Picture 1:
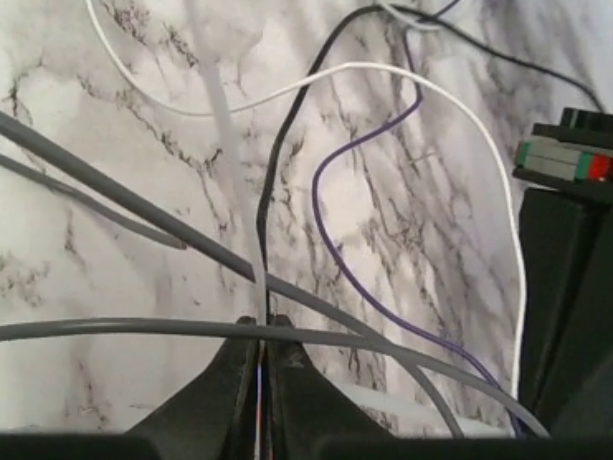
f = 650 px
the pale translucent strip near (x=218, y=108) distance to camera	21.7 centimetres
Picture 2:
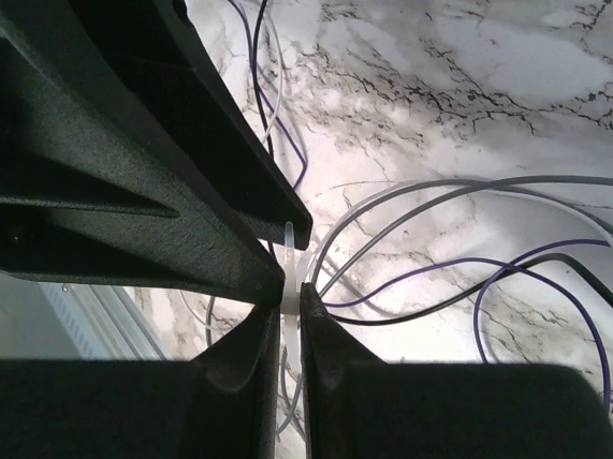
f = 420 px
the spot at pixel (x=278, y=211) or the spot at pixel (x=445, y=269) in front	the spot at pixel (x=278, y=211)
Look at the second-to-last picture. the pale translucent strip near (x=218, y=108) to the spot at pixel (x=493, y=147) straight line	14.7 centimetres
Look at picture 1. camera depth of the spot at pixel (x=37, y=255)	16.9 centimetres
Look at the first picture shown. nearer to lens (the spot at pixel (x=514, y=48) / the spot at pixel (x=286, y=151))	the spot at pixel (x=286, y=151)
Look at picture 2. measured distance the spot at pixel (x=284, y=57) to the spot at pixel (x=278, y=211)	14.9 centimetres
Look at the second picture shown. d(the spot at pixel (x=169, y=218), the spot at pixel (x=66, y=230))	3.4 centimetres
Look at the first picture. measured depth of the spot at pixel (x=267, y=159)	22.5 centimetres
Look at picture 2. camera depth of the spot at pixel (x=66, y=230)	11.6 centimetres
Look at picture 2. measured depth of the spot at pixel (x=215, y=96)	12.4 centimetres
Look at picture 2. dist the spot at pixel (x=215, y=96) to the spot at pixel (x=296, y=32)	14.2 centimetres
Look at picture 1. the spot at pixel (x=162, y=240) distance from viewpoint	19.4 centimetres
